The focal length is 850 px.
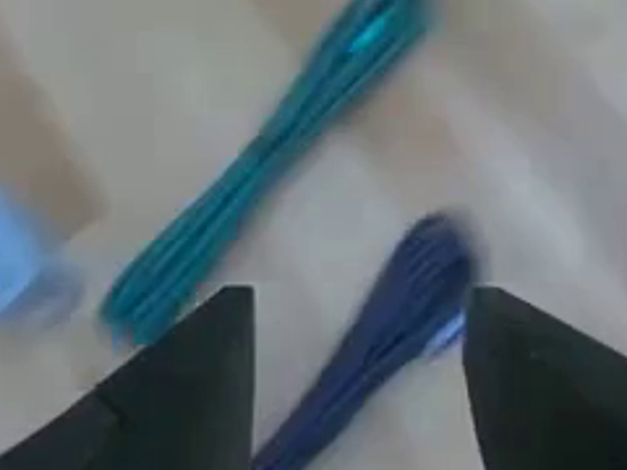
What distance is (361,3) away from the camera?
0.307 meters

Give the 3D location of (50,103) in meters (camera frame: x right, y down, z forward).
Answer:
(-0.102, -0.051, 0.323)

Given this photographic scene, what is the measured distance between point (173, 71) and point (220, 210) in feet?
0.208

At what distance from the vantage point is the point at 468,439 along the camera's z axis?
28.0 cm

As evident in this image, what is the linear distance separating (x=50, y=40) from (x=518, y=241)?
0.195 meters

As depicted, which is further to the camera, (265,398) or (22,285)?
(265,398)

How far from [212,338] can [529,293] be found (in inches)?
8.56

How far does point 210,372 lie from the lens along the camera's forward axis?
79 mm

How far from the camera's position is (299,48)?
317 mm

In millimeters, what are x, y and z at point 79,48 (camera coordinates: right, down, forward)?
(-92, -74, 327)

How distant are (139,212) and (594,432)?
253mm

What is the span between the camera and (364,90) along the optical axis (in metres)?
0.309

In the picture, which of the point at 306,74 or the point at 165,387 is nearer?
the point at 165,387

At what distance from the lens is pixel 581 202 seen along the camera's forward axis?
29.3cm

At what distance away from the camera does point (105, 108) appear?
0.320 meters

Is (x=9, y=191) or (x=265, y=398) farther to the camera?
(x=9, y=191)

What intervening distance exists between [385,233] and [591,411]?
224mm

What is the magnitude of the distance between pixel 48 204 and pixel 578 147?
0.193 metres

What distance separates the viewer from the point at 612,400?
75 millimetres

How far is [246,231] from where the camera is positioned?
30.4cm

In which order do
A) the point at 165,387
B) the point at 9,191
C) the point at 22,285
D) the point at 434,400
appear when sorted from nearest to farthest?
the point at 165,387 → the point at 22,285 → the point at 434,400 → the point at 9,191

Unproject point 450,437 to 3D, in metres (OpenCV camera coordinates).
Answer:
(0.044, 0.065, 0.281)

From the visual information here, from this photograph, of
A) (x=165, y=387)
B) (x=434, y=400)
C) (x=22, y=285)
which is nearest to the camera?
(x=165, y=387)
